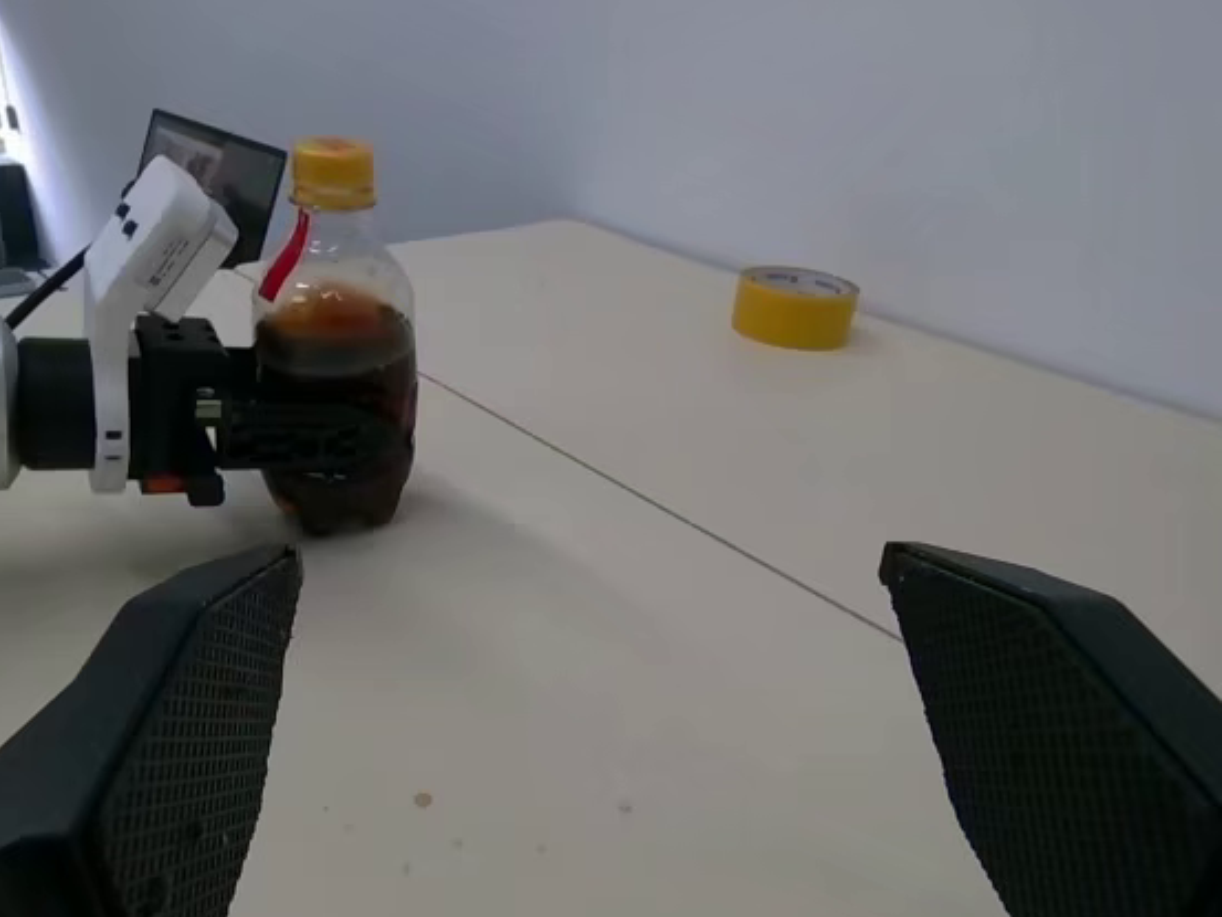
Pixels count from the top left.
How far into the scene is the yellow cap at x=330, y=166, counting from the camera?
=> Roughly 31.8 cm.
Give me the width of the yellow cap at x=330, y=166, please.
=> That'd be about 2.9 cm.
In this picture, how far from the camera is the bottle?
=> 32.8 cm, roughly.
